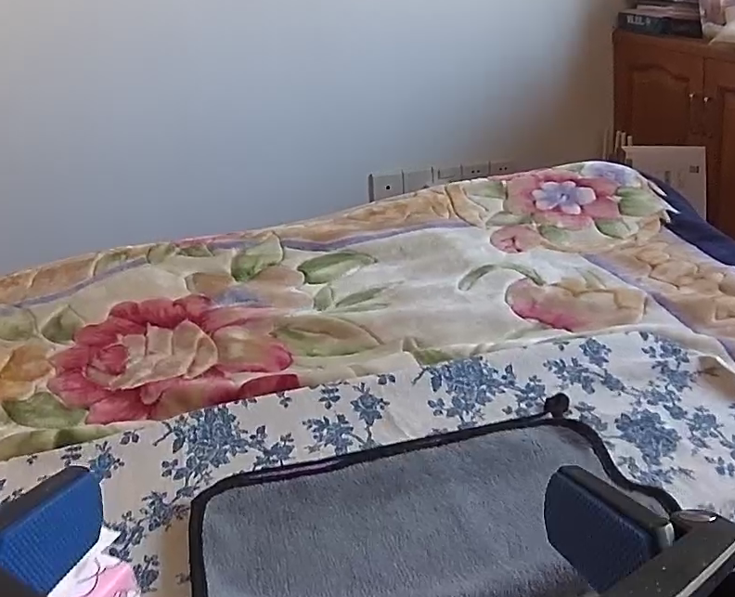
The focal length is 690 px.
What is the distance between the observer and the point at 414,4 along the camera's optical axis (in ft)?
5.447

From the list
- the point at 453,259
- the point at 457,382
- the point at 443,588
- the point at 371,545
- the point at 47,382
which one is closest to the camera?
the point at 443,588

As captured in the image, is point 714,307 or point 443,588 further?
point 714,307

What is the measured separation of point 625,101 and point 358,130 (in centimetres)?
79.5

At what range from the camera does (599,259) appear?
890mm

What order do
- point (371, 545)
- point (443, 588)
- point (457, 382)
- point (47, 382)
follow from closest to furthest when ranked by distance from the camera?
1. point (443, 588)
2. point (371, 545)
3. point (457, 382)
4. point (47, 382)

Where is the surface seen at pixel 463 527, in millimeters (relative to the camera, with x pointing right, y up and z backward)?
(64, -149, -430)

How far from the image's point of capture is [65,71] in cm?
148.3

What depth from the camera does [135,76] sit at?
1.540 meters

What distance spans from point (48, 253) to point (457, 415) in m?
1.410

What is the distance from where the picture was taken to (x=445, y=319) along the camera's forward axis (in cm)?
75.4

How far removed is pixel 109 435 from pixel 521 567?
1.205 feet

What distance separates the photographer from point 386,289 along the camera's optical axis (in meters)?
0.848

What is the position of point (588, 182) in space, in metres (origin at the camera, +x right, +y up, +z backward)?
(0.363, 0.190, -1.081)

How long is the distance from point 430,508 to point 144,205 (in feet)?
4.628

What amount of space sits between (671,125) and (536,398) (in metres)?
1.416

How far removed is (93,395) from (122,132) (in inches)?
43.37

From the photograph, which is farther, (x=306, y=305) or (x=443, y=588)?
(x=306, y=305)

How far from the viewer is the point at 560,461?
1.580 feet

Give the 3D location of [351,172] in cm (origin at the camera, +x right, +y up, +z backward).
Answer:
(-4.1, 33.0, -179.0)

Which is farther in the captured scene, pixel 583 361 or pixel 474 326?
pixel 474 326

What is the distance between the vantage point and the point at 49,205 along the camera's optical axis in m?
1.595

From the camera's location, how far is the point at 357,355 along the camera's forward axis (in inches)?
28.17
